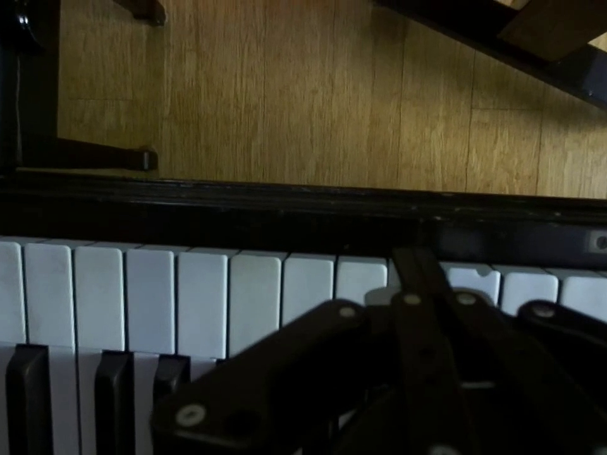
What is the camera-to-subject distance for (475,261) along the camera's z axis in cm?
20.9

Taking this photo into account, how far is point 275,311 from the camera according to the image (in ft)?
0.672

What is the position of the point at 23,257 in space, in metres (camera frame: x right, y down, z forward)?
(-0.126, 0.014, 0.215)

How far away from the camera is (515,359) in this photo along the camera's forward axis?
0.093 metres

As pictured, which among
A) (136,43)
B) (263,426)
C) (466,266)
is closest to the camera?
(263,426)

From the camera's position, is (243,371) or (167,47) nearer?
(243,371)

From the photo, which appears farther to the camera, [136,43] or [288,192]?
[136,43]

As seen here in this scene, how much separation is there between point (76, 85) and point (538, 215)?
984 mm

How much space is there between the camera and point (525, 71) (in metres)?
0.773

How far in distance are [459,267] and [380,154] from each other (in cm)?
74.2

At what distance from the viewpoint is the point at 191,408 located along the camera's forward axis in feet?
0.288

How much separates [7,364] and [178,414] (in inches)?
7.10

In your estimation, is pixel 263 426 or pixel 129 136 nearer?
pixel 263 426

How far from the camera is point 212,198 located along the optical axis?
0.747 feet

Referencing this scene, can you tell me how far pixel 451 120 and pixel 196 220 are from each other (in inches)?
30.73

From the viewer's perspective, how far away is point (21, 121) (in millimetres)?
562

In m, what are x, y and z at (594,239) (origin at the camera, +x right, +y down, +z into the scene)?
(0.131, 0.006, 0.203)

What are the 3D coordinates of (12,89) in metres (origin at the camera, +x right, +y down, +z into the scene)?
(-0.331, -0.157, 0.544)

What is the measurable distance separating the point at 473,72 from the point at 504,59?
0.118 m

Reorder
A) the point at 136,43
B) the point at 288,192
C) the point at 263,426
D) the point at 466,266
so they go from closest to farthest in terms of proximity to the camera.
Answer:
the point at 263,426 < the point at 466,266 < the point at 288,192 < the point at 136,43

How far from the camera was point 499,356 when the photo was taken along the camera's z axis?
0.094 meters

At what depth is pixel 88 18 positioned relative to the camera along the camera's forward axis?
95.2 cm

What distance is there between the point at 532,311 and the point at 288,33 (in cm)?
89.3
